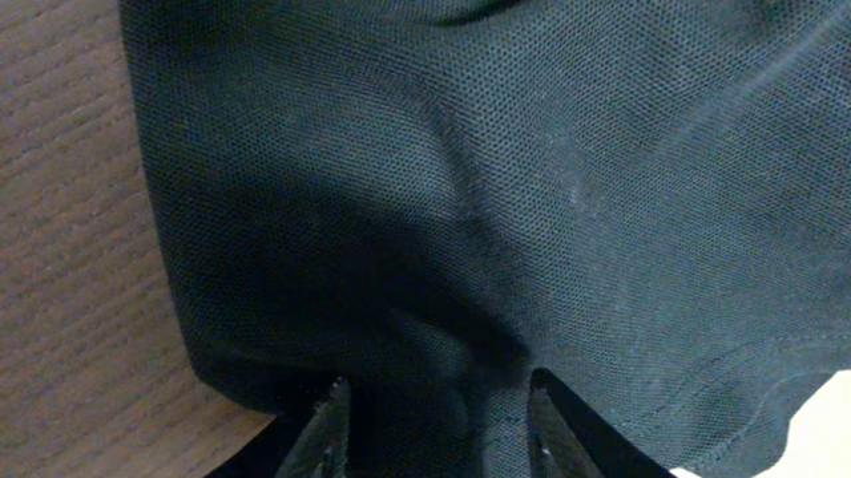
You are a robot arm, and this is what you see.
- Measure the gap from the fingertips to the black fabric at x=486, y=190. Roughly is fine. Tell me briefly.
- Straight-line range from the fingertips to the black fabric at x=486, y=190: 2 in.
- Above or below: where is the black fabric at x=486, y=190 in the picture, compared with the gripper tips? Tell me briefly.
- In the picture, the black fabric at x=486, y=190 is above the gripper tips.
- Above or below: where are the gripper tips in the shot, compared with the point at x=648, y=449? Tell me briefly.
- In the shot, the gripper tips are above the point at x=648, y=449.
